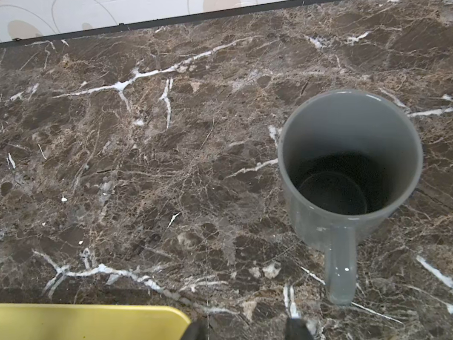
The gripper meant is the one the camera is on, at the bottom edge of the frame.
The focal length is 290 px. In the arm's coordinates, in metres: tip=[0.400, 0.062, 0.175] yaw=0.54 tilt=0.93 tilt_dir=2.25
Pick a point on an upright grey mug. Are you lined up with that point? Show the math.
Upright grey mug: pixel (351, 158)
Going straight down, the gripper lands at: (277, 324)
Gap right in the picture ~ 0.072 m
Gap up in the picture ~ 0.118 m
Picture right, in the arm's axes = (cos(yaw), sin(yaw)) = (cos(0.54), sin(0.54)) = (0.858, 0.514)
Picture up, in the arm's axes = (-sin(yaw), cos(yaw)) = (-0.514, 0.858)
Move = gap right * picture right + gap up * picture up = 0.072 * (0.858, 0.514) + 0.118 * (-0.514, 0.858) = (0.001, 0.138) m
Target = tip + move = (0.400, 0.062) + (0.001, 0.138) = (0.401, 0.200) m
Distance to move = sqrt(0.001**2 + 0.138**2) = 0.138 m
Lined up (within 0.02 m)? 0.138 >= 0.02, so no
